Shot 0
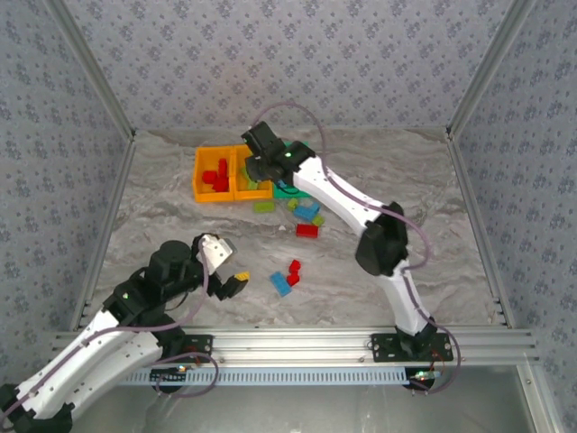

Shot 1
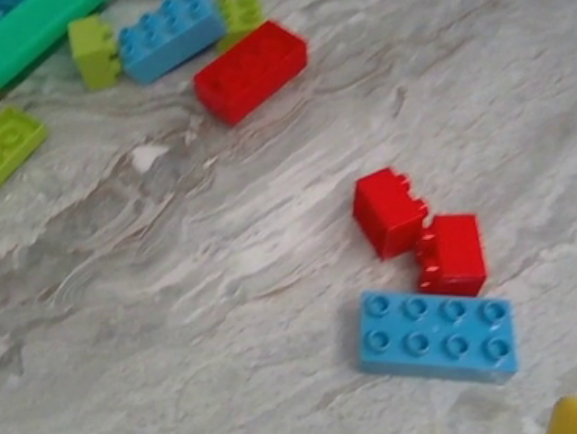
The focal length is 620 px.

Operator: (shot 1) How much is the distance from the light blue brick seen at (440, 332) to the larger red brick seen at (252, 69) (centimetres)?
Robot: 17.7 cm
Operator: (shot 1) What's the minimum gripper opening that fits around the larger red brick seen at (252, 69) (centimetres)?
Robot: 3.7 cm
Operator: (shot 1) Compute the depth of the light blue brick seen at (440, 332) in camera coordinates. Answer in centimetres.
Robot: 26.0 cm
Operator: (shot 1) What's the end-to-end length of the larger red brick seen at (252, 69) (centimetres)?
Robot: 6.8 cm
